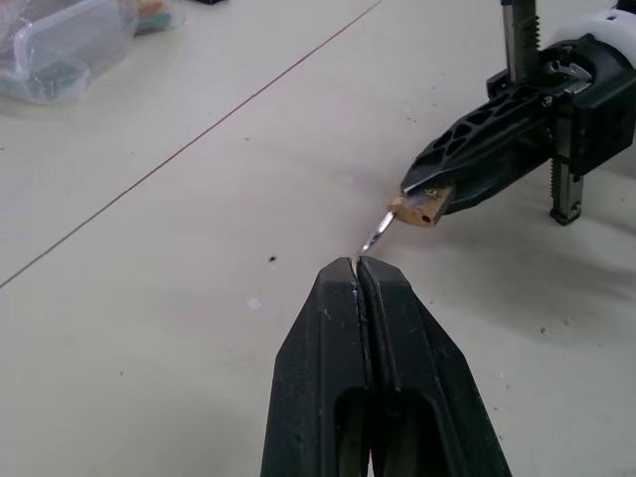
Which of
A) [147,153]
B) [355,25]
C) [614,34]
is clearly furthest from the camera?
[355,25]

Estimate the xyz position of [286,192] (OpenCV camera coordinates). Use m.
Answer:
(-0.017, -0.026, 0.211)

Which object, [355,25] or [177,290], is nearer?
[177,290]

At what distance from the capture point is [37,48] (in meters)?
0.23

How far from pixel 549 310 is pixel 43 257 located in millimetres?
228

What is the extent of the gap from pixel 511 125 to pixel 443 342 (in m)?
0.13

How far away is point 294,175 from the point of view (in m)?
0.22

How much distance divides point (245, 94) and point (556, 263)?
8.61 inches

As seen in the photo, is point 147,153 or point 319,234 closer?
point 319,234

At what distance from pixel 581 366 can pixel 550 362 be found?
0.041 feet

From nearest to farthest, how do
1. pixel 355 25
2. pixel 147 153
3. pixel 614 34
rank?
1. pixel 614 34
2. pixel 147 153
3. pixel 355 25

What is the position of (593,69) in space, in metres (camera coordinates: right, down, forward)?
(0.111, -0.069, 0.156)

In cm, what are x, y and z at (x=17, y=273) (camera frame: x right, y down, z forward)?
(-13.4, 1.5, 17.2)

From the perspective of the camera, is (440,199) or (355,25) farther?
(355,25)

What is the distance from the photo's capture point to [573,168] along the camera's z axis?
0.17 metres

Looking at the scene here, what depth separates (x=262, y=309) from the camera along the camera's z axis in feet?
0.54

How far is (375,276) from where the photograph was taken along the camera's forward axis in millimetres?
78

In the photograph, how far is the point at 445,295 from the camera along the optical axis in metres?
0.17

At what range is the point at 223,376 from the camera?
0.466 feet

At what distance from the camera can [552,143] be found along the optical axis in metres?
0.17

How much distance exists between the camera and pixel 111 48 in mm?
280

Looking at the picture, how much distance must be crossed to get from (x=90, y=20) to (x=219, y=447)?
0.28m
